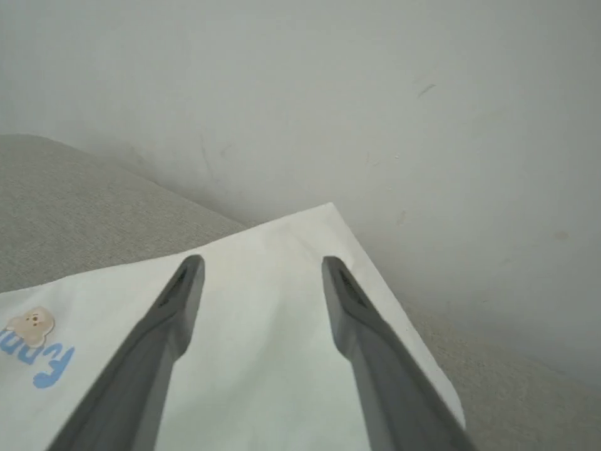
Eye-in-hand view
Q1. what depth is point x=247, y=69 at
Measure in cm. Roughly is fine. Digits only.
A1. 34

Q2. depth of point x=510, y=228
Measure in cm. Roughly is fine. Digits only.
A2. 31

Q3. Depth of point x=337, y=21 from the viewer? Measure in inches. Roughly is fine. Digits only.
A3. 11

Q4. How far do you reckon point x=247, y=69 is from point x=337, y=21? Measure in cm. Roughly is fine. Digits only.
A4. 11

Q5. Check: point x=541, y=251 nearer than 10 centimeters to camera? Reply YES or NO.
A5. NO.

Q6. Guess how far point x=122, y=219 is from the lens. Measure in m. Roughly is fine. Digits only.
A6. 0.27

